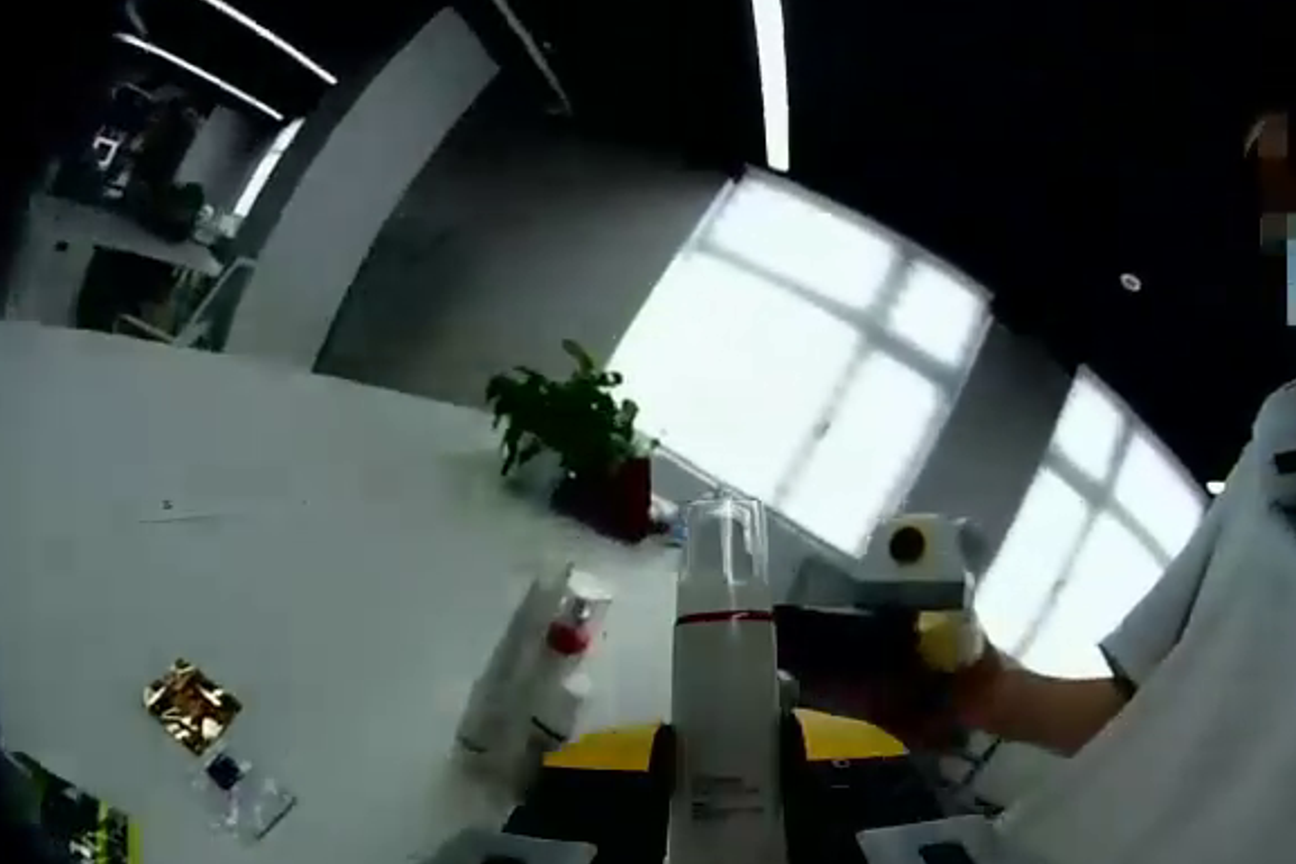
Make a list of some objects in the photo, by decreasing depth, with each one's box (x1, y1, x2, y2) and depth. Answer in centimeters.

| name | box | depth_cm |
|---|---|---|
| green potted plant | [485, 339, 651, 541] | 100.9 |
| white bottle | [456, 566, 573, 781] | 28.4 |

